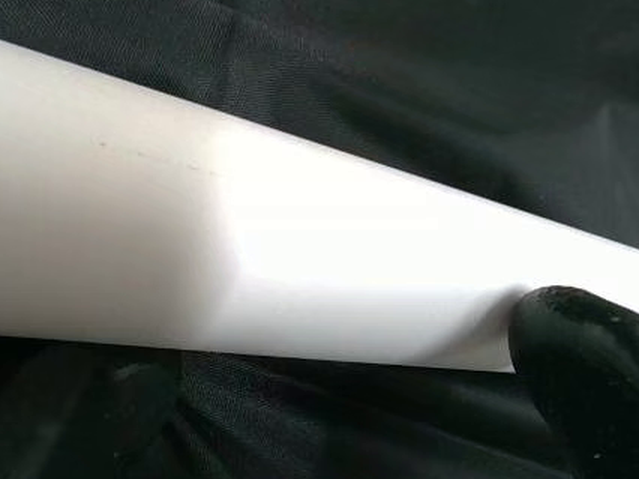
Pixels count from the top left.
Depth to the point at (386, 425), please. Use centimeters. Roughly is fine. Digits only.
13
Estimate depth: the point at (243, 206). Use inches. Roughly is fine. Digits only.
3
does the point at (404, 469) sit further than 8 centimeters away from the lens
Yep.
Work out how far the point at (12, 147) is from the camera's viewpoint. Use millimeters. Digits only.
63
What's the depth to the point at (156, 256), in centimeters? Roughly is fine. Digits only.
7
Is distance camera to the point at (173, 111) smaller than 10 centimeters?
Yep.
